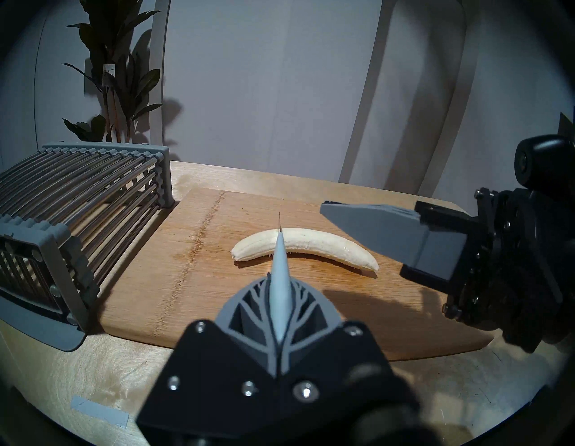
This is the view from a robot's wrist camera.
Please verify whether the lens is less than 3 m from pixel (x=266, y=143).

Yes.

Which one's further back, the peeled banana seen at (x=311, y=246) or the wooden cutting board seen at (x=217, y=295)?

The peeled banana.

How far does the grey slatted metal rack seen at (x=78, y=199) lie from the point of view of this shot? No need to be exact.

0.16 m.

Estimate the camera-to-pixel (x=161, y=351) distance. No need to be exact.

0.15 m.

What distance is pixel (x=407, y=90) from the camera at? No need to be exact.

1.41 m.

